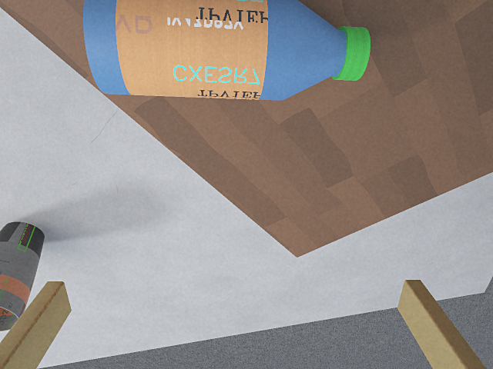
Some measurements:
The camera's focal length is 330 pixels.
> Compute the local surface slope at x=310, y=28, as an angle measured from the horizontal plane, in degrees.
56
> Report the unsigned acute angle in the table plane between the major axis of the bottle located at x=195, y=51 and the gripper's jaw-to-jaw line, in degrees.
3
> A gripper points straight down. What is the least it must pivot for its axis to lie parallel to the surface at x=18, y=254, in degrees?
8
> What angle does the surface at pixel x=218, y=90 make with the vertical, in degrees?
60
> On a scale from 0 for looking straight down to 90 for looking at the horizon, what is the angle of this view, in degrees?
44
